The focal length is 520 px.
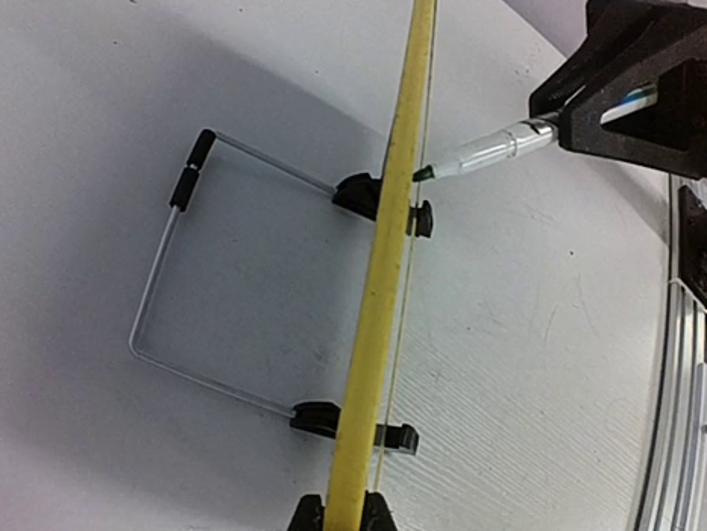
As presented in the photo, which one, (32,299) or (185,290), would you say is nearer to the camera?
(32,299)

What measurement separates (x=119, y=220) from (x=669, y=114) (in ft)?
0.939

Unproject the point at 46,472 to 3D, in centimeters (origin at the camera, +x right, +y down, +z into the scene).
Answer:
(-15.0, 10.3, 20.9)

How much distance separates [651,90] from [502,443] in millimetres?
259

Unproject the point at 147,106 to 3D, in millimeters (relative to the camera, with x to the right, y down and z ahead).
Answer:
(-139, -107, 320)

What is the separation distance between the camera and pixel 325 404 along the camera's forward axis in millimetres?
292

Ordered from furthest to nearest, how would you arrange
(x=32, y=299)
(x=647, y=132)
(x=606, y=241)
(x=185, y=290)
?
(x=606, y=241), (x=185, y=290), (x=32, y=299), (x=647, y=132)

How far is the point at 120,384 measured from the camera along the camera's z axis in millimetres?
246

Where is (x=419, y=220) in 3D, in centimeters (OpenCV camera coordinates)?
(4.8, -3.3, 37.6)

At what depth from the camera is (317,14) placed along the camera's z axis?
443mm

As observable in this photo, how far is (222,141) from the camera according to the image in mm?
337

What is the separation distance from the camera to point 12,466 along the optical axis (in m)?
0.202

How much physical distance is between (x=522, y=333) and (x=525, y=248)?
0.084m

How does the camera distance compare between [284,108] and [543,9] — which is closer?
[284,108]

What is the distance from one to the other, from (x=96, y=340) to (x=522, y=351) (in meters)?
0.304

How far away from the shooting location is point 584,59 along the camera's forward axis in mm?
159

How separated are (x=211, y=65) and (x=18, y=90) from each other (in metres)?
0.145

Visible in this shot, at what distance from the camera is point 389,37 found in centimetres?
47.9

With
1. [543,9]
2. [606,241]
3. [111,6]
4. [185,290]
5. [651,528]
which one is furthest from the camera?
[543,9]

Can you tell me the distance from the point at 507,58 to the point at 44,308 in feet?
1.850

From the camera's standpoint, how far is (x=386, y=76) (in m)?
0.448

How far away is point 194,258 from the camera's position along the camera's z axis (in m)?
0.294
